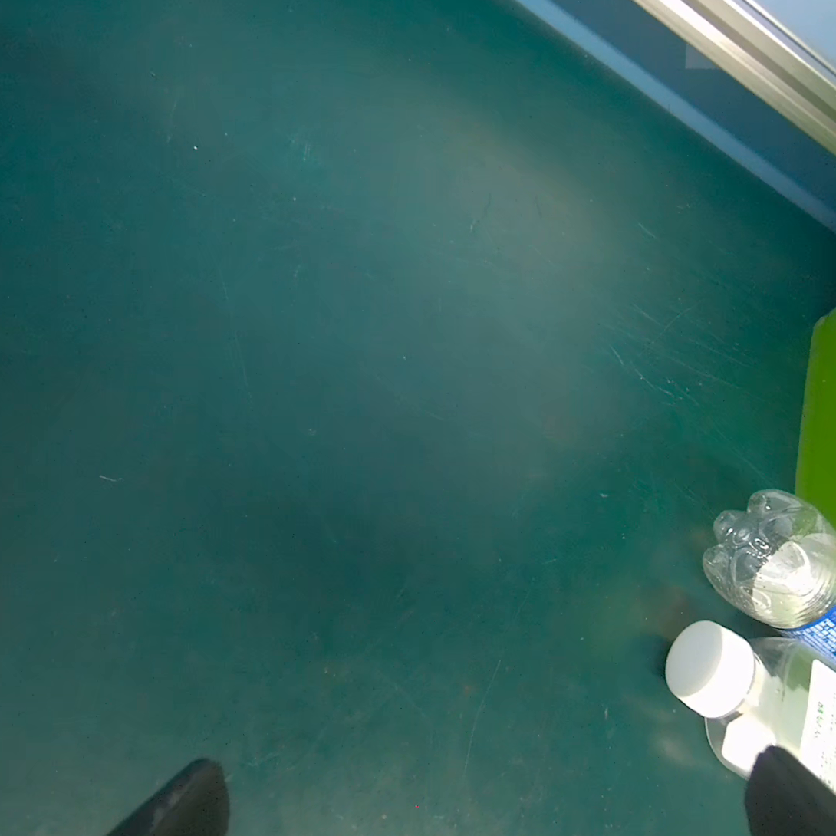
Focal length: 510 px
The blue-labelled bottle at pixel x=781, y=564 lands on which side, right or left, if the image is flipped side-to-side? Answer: left
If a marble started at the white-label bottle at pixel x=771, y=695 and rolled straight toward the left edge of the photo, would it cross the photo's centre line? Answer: yes
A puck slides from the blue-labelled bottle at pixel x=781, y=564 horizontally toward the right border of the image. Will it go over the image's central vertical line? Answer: no
